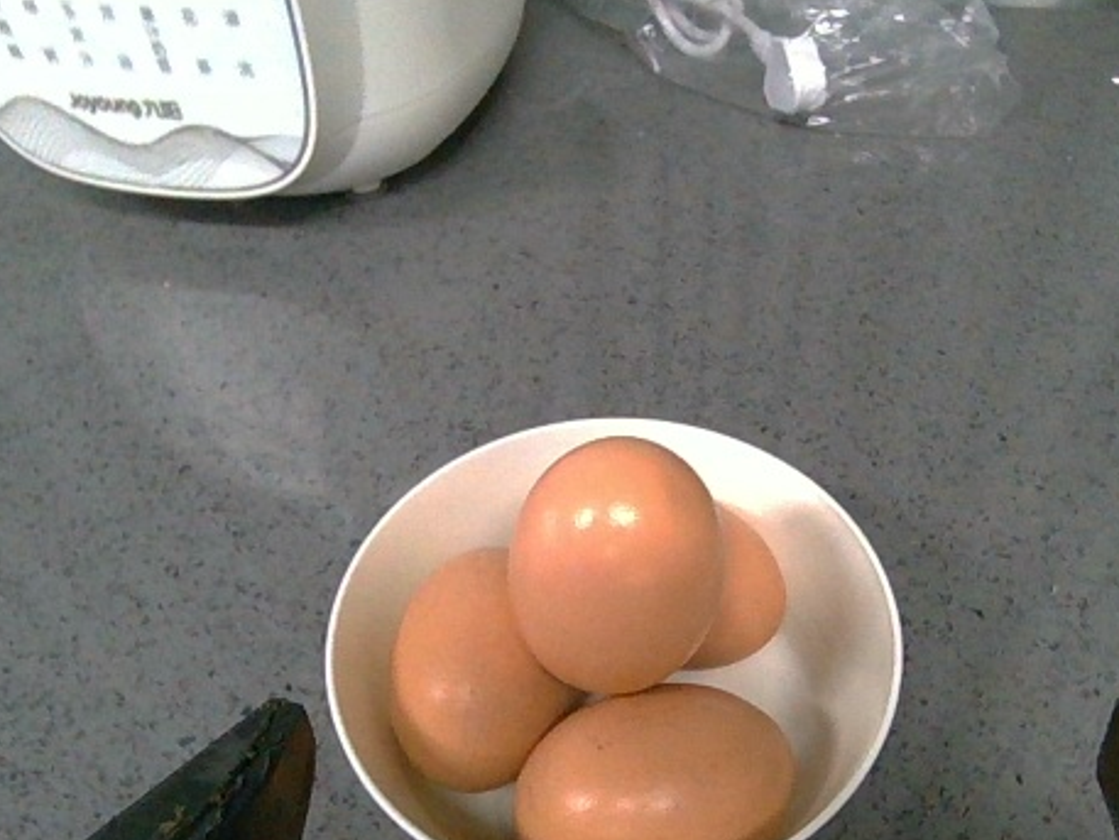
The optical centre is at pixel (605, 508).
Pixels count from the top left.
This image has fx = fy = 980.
- Assuming the axes x right, y down, z forward, what is the location of the top egg in inches relative to the camera?
= [0.1, 0.3, 6.7]
